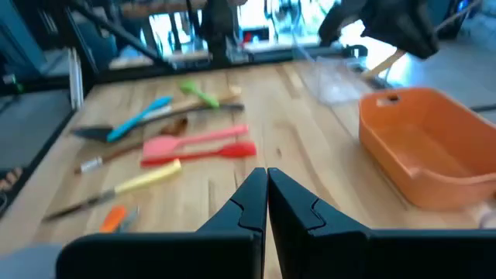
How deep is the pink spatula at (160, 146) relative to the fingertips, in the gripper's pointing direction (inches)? 13.7 inches ahead.
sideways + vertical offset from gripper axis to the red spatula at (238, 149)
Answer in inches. The in-plane displacement from the gripper axis to the red spatula at (238, 149) amounts to 1.0 inches left and 4.9 inches down.
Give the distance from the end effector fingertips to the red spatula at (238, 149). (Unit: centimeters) The fingertips are 35.0 centimeters from the red spatula at (238, 149).
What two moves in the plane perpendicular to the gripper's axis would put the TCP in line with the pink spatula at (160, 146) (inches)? To line the gripper up with the pink spatula at (160, 146) in its own frame, it should move 6.9 inches left and 5.0 inches down.
